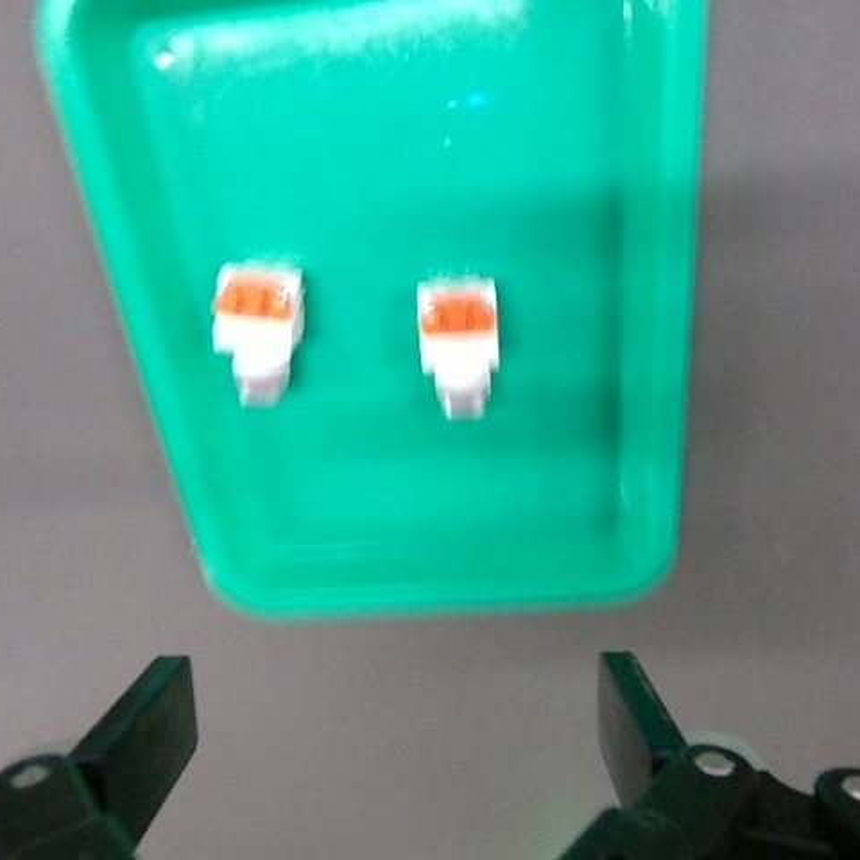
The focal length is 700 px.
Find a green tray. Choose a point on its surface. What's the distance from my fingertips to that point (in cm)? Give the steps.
Where the fingertips would meet: pixel (399, 700), depth ≈ 16.4 cm
Green tray: pixel (378, 144), depth ≈ 31.5 cm
Forward = object depth - fingertip depth = 31.5 - 16.4 = 15.1 cm
Right of the fingertips ≈ -1.9 cm
Down from the fingertips ≈ -19.6 cm
Straight-line distance = sqrt(forward^2 + right^2 + down^2) = sqrt(15.1^2 + (-1.9)^2 + (-19.6)^2) = 24.8 cm
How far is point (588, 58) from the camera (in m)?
0.295
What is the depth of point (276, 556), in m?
0.419
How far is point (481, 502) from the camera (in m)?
0.400
